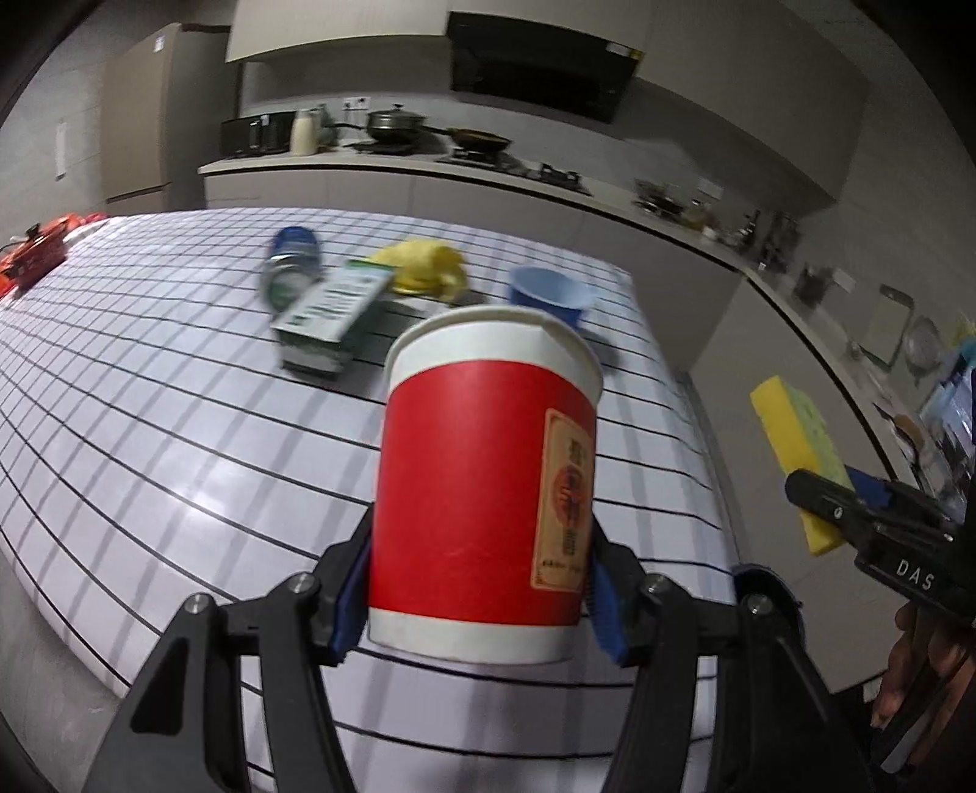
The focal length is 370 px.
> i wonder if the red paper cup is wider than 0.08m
No.
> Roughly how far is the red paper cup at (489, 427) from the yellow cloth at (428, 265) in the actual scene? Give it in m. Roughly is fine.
0.30m.
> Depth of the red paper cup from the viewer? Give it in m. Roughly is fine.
0.08m.
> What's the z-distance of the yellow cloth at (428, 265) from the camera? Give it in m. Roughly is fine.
0.33m.
